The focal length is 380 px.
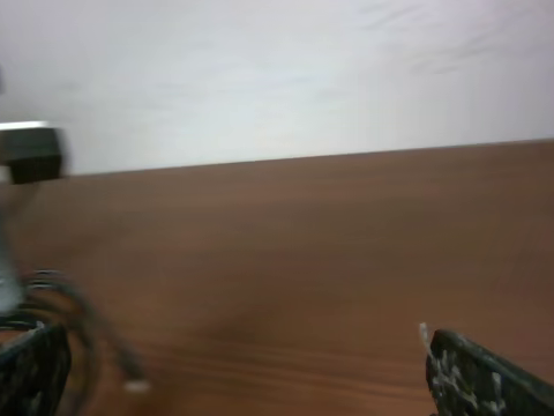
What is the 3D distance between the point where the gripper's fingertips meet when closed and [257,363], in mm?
217

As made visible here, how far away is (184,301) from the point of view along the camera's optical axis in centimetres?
36.5

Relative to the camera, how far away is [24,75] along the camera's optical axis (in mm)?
650

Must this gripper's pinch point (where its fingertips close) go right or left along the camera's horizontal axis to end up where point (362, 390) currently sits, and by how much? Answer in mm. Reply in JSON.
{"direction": "right", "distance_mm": 66}

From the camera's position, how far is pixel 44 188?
0.691m

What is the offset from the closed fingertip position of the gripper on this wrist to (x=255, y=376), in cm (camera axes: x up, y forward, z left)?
(-9.3, 18.8, 1.0)

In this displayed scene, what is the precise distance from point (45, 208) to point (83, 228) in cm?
13.8

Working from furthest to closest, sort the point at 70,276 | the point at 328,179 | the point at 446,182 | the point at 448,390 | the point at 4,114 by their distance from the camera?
1. the point at 4,114
2. the point at 328,179
3. the point at 446,182
4. the point at 70,276
5. the point at 448,390

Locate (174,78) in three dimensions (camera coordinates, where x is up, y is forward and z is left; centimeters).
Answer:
(21.5, 60.8, 16.9)

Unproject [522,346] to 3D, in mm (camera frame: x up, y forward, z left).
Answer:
(-98, 277, -174)

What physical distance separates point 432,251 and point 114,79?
56.4 cm

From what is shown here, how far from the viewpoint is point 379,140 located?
0.604m

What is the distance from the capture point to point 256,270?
39.1cm

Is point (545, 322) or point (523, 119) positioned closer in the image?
point (545, 322)

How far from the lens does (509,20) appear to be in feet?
1.631

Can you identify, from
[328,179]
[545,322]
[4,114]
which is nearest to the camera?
[545,322]

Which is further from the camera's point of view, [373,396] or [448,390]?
[373,396]

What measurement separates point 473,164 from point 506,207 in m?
0.112

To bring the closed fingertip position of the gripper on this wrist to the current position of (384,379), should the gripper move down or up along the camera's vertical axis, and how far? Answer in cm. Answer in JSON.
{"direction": "down", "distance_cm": 8.6}

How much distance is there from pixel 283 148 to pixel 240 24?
0.202m

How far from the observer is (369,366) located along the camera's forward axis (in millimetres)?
278

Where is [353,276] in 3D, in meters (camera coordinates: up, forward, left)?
(-0.065, 0.363, -0.072)

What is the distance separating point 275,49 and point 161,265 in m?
0.359

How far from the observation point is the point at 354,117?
1.944 ft

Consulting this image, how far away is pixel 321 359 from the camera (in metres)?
0.288

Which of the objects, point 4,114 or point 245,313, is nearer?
point 245,313

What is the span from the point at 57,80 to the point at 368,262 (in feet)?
2.046
